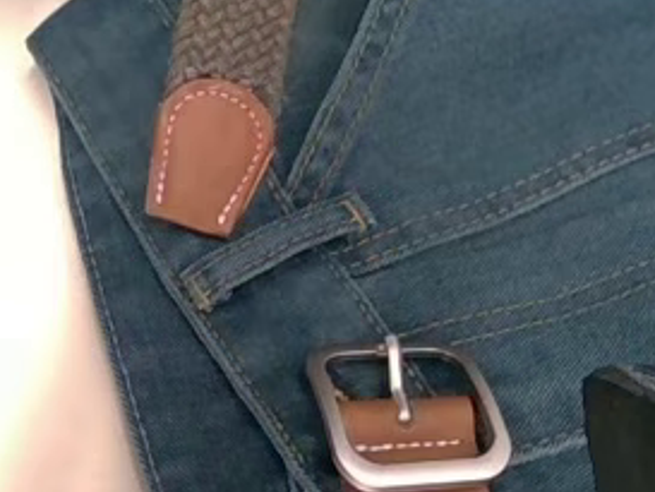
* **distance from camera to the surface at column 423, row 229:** 25.3 centimetres
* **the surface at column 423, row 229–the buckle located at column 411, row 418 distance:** 6.0 centimetres
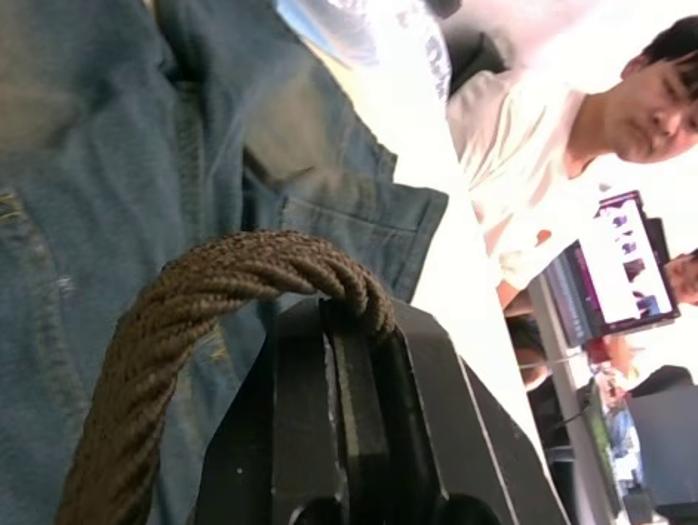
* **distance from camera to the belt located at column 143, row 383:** 6.4 centimetres
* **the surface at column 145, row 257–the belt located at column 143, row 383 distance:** 17.5 centimetres
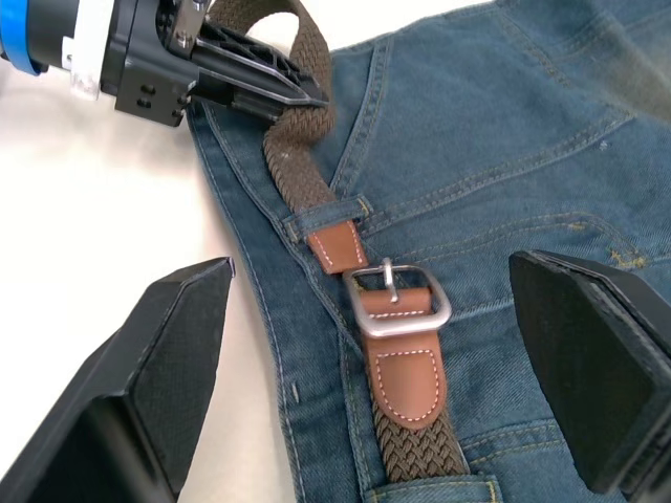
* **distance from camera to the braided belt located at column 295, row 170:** 21.5 centimetres
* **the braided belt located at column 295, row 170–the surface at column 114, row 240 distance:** 9.8 centimetres
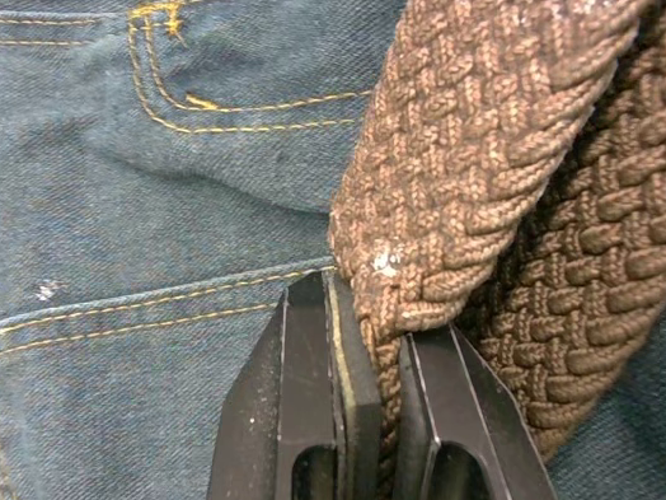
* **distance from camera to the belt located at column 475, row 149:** 6.6 centimetres
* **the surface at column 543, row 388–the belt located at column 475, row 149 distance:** 3.8 centimetres
